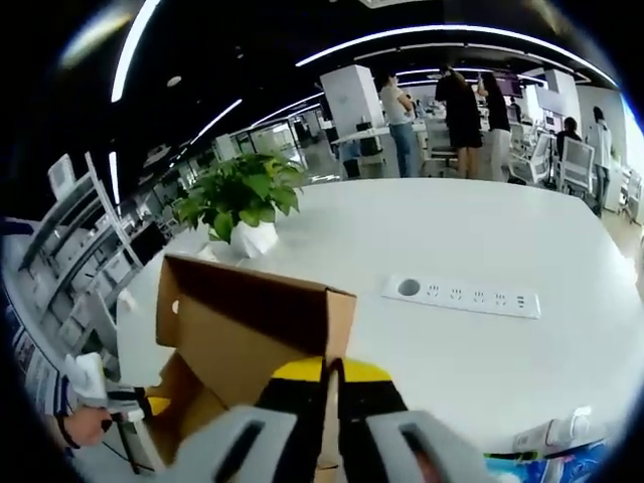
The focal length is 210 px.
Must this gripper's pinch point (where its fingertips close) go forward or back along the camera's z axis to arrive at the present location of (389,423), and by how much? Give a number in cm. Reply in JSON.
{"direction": "back", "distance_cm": 7.5}

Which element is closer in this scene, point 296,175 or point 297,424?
point 297,424

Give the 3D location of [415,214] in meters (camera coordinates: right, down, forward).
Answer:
(0.233, -0.123, 0.550)

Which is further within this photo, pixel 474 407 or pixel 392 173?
pixel 392 173

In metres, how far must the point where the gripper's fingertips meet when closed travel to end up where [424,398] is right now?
0.177

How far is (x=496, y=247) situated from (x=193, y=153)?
22.294 ft

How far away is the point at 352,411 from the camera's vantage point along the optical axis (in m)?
0.062

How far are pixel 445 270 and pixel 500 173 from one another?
7.738 feet

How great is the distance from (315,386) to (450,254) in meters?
0.409

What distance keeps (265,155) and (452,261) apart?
1.680ft

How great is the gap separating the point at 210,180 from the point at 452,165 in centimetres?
295.7

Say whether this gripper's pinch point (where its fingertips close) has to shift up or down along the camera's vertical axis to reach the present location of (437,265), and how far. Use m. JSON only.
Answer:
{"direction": "up", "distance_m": 0.043}

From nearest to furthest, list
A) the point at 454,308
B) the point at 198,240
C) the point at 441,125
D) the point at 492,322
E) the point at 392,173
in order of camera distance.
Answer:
1. the point at 492,322
2. the point at 454,308
3. the point at 198,240
4. the point at 441,125
5. the point at 392,173

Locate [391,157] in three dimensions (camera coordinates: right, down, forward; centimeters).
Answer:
(86.3, -145.4, 269.5)

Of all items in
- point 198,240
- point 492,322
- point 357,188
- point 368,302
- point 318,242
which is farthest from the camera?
point 198,240

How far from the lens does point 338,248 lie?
1.727 feet

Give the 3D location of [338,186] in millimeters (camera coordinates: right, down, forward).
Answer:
(32, -330, 926)

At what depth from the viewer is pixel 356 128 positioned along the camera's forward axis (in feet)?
14.268

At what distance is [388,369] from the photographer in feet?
0.839

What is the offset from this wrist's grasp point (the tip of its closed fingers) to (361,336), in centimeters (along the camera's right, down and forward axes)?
(3.6, 6.5, 18.5)

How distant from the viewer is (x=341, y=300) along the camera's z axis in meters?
0.111

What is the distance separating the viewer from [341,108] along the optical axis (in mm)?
4231

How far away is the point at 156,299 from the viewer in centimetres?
62.0

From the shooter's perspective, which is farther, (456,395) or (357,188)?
(357,188)

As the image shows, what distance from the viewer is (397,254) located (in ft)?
1.448

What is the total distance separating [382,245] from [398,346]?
0.259 m

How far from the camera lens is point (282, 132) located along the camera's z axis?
5.246m
